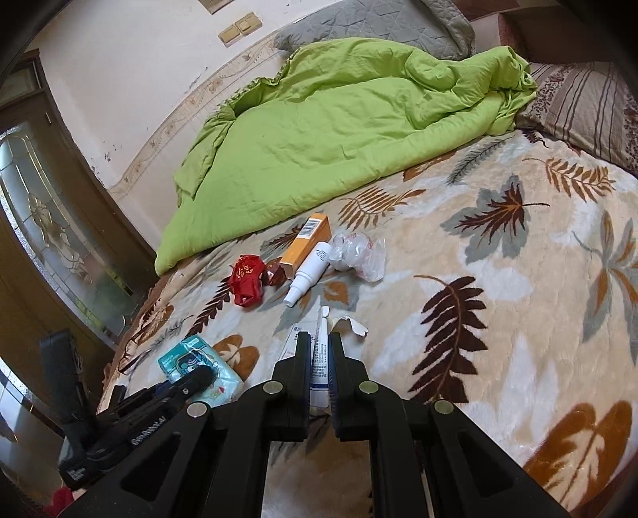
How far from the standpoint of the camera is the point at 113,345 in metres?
0.783

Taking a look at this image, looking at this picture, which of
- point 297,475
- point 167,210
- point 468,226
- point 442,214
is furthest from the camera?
point 167,210

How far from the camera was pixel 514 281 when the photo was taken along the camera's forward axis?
0.162m

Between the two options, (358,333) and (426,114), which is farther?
(426,114)

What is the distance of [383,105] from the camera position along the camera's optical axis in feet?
1.584

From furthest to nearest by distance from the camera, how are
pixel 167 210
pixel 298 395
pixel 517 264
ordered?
1. pixel 167 210
2. pixel 517 264
3. pixel 298 395

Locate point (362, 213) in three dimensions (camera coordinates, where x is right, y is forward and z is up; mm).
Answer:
(80, 401, 106)

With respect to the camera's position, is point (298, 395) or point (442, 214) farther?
point (442, 214)

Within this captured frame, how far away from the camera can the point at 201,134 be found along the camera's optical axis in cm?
69.6

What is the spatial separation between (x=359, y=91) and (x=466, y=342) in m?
0.636

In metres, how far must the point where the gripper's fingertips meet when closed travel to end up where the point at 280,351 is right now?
0.142

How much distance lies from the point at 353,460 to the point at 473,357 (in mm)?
112

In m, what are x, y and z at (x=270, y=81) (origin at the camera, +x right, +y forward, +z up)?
(-0.158, 0.656, 0.688)

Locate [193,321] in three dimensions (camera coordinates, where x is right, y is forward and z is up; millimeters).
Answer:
(-220, 403, -83)

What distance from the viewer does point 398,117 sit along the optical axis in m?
0.479

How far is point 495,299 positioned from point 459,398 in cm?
9.0

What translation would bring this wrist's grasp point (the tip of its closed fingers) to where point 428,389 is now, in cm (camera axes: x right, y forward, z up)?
(7.9, 1.6, -4.3)

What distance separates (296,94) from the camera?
620 mm

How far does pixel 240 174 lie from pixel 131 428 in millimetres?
622

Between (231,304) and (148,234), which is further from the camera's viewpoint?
(148,234)

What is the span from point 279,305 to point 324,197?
0.281 meters

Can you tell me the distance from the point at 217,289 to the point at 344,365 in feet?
1.336

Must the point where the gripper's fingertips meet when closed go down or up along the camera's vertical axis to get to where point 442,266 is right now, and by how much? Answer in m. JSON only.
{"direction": "up", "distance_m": 0.046}

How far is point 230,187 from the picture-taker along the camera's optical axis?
0.604m

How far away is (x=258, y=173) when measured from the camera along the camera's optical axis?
1.899ft

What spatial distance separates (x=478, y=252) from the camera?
211 mm

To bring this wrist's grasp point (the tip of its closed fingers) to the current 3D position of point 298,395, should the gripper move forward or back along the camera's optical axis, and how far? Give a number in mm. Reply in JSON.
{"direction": "back", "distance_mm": 50}
